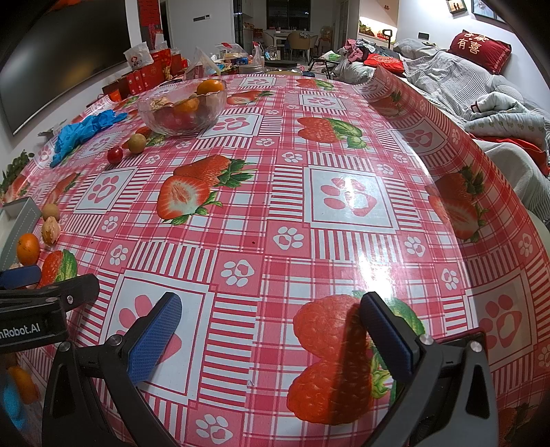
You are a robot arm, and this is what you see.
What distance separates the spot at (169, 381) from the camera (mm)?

85

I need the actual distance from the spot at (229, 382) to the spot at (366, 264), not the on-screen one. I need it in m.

0.108

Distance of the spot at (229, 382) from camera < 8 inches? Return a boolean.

True

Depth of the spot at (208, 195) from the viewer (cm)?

16.4

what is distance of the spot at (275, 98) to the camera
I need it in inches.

12.0

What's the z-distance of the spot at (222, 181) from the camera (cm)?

17.4

